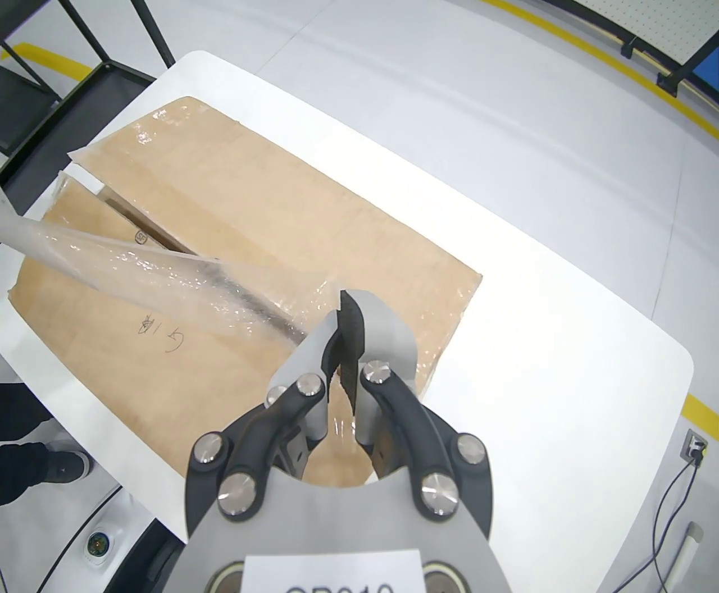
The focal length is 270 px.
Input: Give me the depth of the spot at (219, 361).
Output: approximately 18.1 cm
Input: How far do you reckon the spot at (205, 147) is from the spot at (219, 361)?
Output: approximately 17.6 cm
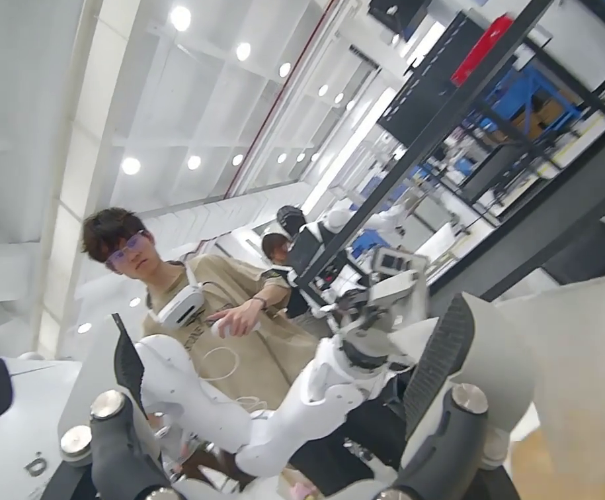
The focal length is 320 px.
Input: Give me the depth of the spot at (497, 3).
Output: approximately 295.0 cm
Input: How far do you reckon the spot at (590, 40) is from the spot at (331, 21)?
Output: approximately 309.3 cm
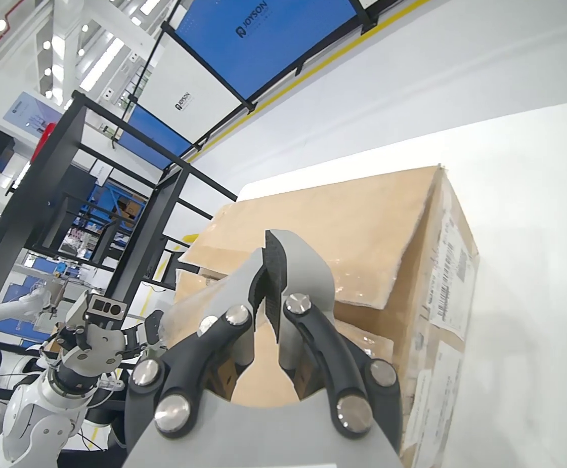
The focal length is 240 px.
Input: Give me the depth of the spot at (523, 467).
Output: approximately 17.8 cm
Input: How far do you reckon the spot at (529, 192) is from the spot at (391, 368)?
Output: approximately 30.8 cm
